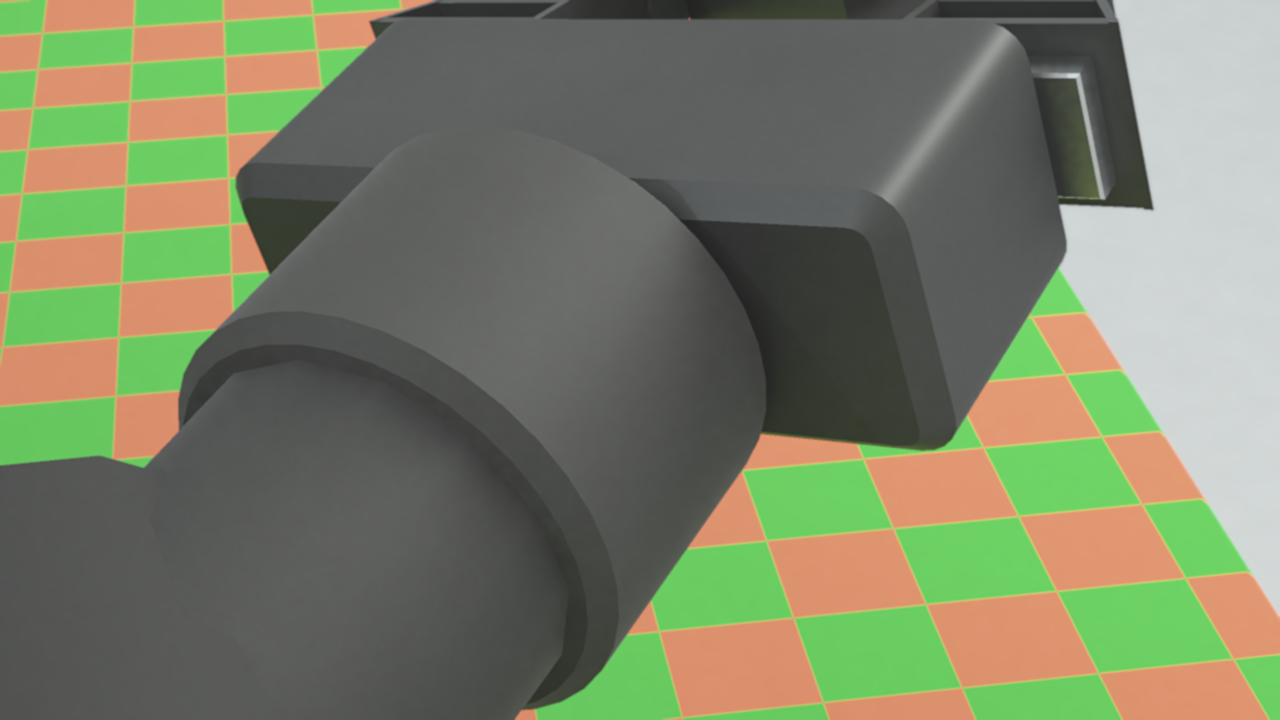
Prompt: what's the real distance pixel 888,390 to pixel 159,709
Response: They're about 12 cm apart.

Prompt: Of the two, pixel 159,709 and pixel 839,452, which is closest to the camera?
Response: pixel 159,709

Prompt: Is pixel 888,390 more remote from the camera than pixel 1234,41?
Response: Nope.

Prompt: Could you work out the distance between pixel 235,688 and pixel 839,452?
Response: 36 cm

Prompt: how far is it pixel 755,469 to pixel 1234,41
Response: 254 cm or so.

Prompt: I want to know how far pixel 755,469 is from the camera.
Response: Estimated at 62 cm.

